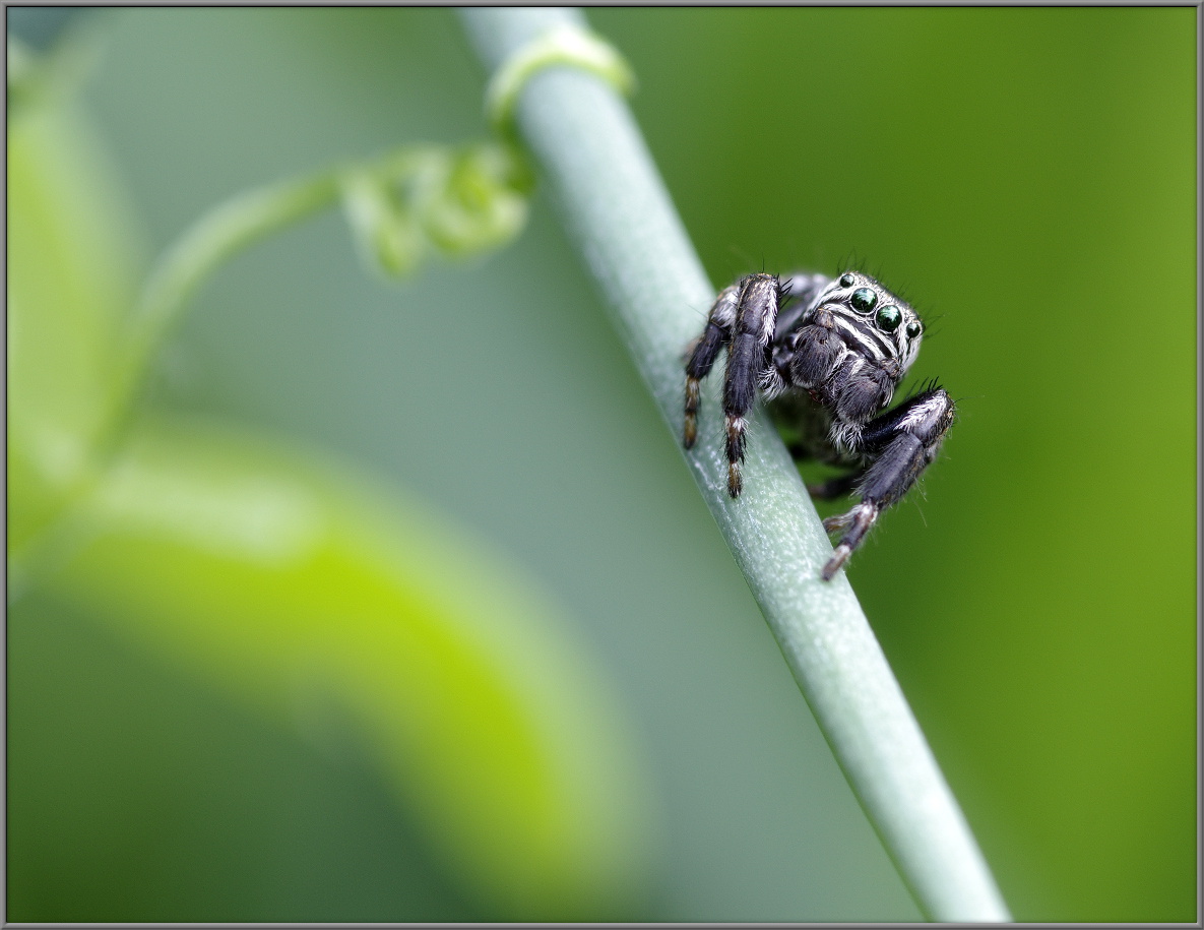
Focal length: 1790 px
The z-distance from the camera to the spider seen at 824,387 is 3.9 centimeters.
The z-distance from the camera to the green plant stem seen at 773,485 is 3.0 centimeters.
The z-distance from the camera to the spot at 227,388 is 5.2 centimeters.
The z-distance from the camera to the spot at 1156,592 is 4.6 centimeters.
